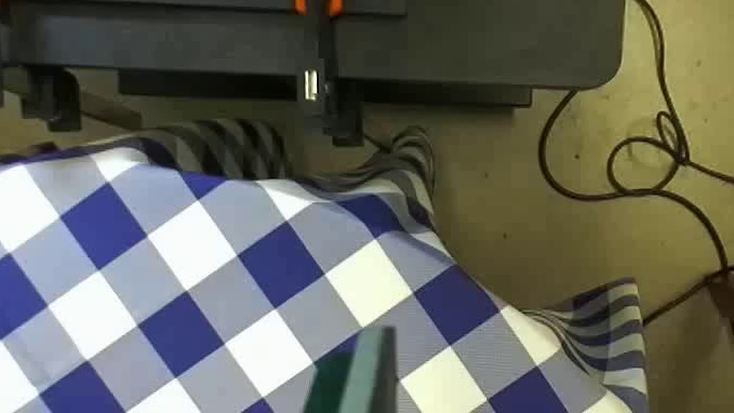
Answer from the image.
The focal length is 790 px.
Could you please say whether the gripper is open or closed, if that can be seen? I'm afraid it isn't clear from this photo whether the gripper is open or closed.
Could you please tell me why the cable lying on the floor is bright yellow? The cable on the floor is actually dark, not bright yellow.
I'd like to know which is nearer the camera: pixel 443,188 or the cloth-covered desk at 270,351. The cloth-covered desk at 270,351
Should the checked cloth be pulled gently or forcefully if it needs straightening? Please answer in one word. Gently
